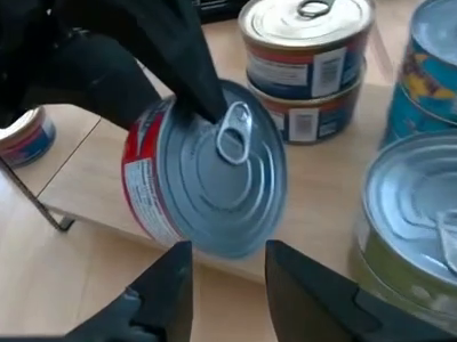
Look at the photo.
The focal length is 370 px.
Q: Suppose the gripper grabbed at its current spot and missed the gold lid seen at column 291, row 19; from the camera's view, was the gold lid to the right or left of the miss?
A: right
Q: To get the gold lid farther from the gripper, should someone slide it right or left in the camera image?
A: right
